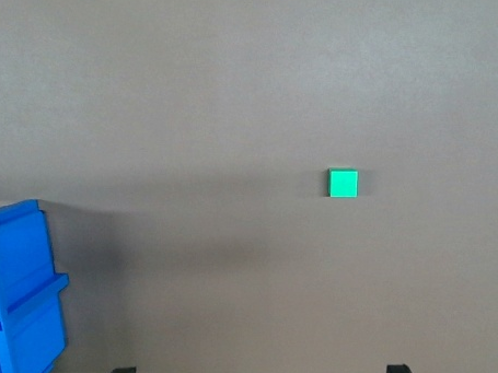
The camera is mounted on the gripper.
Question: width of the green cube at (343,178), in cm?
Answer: 3.8 centimetres wide.

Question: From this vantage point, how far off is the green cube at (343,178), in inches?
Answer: The camera is 22.4 inches from the green cube at (343,178).

